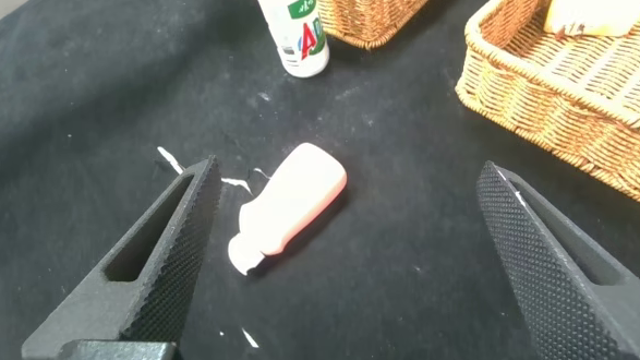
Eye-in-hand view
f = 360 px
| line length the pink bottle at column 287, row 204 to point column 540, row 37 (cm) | 28.0 |
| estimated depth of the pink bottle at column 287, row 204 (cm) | 28.4 |
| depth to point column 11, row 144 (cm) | 43.7 |
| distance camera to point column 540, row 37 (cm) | 32.8 |
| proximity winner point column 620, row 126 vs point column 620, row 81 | point column 620, row 126 |
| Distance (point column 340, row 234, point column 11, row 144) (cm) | 43.4 |
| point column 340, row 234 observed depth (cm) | 29.0 |
